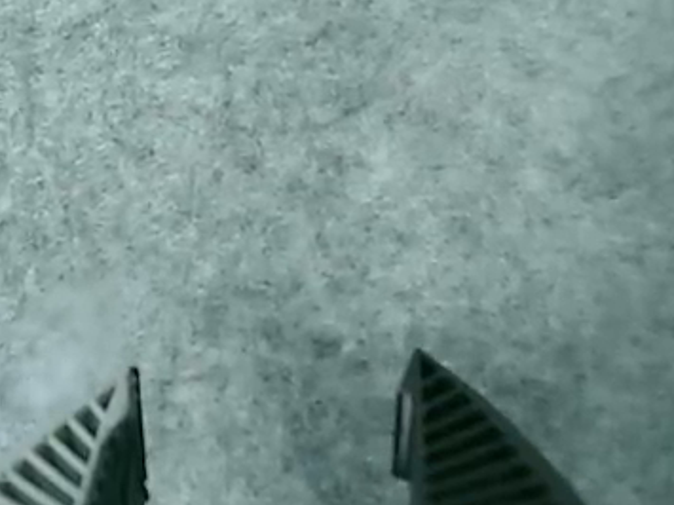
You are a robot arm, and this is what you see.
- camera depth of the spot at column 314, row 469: 0.135 m.
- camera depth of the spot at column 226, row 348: 0.139 m.
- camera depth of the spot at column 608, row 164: 0.145 m.
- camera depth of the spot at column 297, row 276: 0.142 m.
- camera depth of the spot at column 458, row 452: 0.103 m.
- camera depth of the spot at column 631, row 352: 0.137 m.
